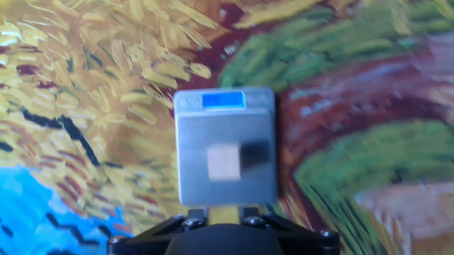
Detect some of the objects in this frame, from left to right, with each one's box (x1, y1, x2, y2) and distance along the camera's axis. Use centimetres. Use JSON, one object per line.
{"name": "silver digital scale", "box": [174, 88, 277, 207], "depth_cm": 33.1}
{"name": "wooden block", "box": [207, 144, 241, 181], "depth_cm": 33.0}

